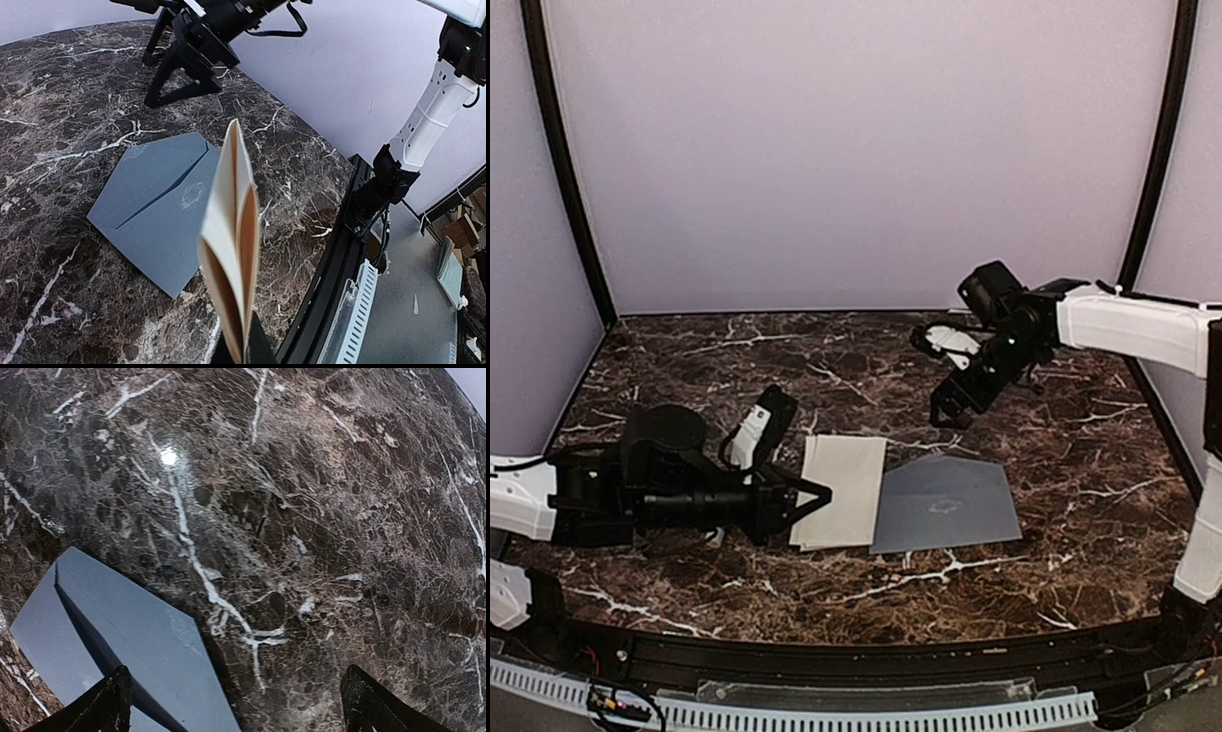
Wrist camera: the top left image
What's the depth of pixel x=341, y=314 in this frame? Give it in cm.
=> about 32.1 cm
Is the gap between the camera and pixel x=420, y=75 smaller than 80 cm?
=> yes
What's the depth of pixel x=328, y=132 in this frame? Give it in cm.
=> about 69.0 cm
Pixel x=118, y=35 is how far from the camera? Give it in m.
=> about 0.501 m
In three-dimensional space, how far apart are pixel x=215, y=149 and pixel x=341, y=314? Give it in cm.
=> about 30.9 cm
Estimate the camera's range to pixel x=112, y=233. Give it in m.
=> about 0.244 m
